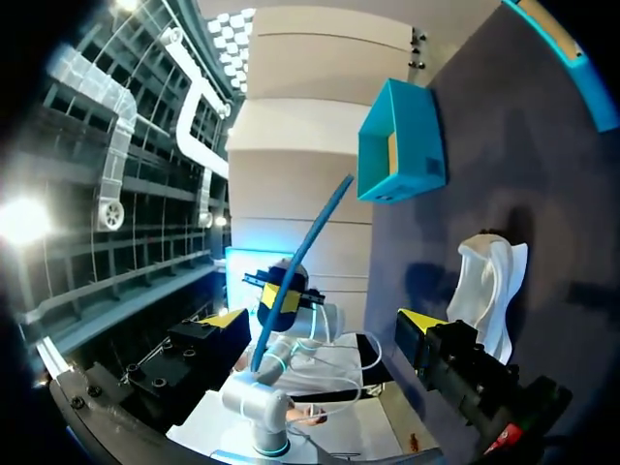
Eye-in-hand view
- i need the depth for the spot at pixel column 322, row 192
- about 189 cm
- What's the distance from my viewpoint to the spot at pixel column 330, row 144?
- about 167 cm
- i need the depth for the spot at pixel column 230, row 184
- about 178 cm
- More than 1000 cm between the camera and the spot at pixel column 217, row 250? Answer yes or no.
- no
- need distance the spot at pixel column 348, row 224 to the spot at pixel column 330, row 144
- about 82 cm
